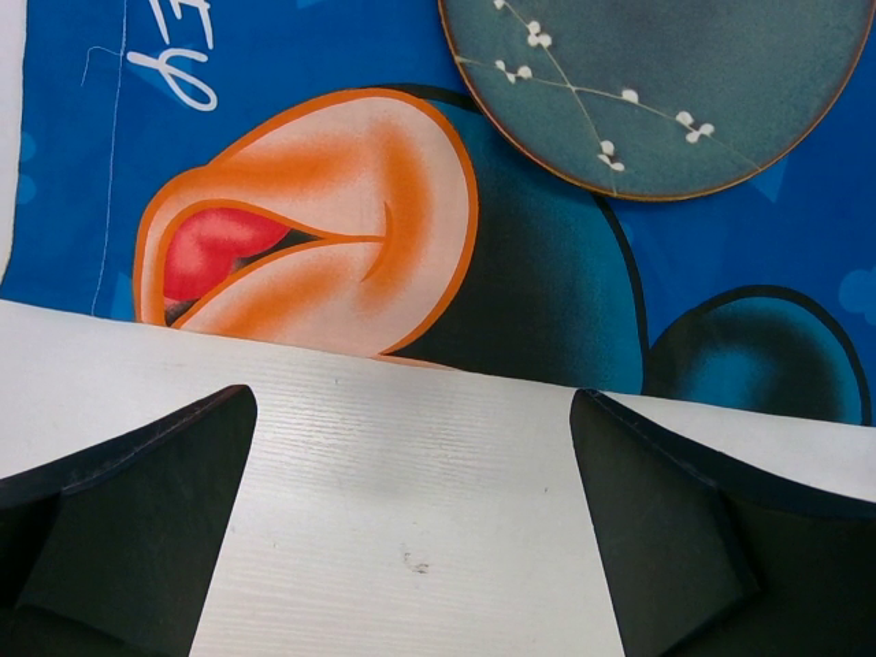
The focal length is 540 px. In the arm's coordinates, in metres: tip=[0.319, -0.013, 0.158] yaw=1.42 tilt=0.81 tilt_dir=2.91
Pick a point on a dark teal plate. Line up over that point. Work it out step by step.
Dark teal plate: pixel (639, 99)
Spot straight below the gripper: (400, 348)
Error right in the image ≈ 0.122 m
Error up in the image ≈ 0.130 m
Image right, in the arm's axes = (cos(yaw), sin(yaw)) = (cos(1.42), sin(1.42)) = (0.150, 0.989)
Image up, in the arm's axes = (-sin(yaw), cos(yaw)) = (-0.989, 0.150)
Move = error right · image right + error up · image up = 0.122 · (0.150, 0.989) + 0.130 · (-0.989, 0.150) = (-0.110, 0.140) m
Goal = tip + move = (0.319, -0.013) + (-0.110, 0.140) = (0.209, 0.127) m
Length of the move = √((-0.110)² + 0.140²) = 0.178 m
Lined up before moving (within 0.02 m)? 0.178 ≥ 0.02, so no
